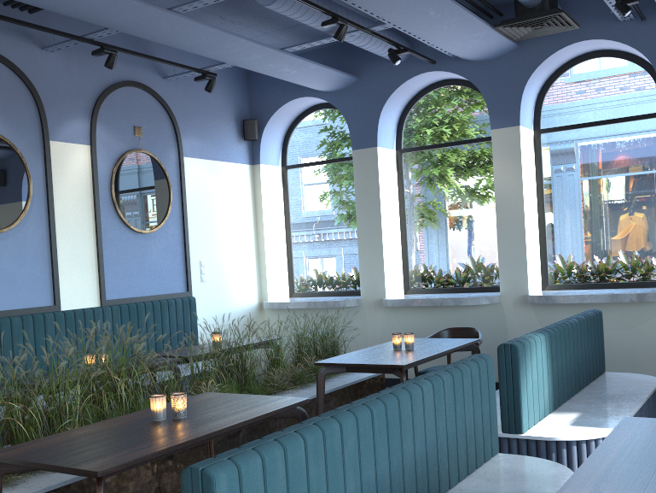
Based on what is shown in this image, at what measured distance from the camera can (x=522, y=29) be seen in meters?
7.01

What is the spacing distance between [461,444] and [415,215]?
5.59 metres

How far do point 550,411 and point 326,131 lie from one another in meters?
5.52

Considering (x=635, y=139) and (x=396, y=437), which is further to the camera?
(x=635, y=139)

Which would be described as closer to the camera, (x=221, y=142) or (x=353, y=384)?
(x=353, y=384)

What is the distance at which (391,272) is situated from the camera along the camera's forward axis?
28.2 ft

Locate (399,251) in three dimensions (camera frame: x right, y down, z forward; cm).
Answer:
(83, 6, 883)

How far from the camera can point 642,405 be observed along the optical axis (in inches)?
197

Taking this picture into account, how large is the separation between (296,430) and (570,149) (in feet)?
20.8

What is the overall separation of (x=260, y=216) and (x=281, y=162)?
842 mm

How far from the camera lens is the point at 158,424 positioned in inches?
136

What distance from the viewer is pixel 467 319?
797 cm

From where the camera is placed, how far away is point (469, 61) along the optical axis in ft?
26.0

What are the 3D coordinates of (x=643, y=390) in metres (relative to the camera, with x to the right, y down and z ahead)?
(2.15, 0.98, 5.22)

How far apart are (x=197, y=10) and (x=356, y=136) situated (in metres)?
2.30

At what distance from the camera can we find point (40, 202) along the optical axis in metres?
6.60

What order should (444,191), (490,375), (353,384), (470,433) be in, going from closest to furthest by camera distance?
1. (470,433)
2. (490,375)
3. (353,384)
4. (444,191)

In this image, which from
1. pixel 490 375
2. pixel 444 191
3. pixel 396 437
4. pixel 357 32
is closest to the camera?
pixel 396 437

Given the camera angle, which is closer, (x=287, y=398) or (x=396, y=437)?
(x=396, y=437)

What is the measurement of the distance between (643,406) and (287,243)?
17.9ft

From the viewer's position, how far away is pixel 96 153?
7201mm

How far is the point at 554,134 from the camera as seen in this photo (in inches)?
315

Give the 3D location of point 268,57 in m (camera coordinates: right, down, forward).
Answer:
(-0.57, -1.79, 7.24)
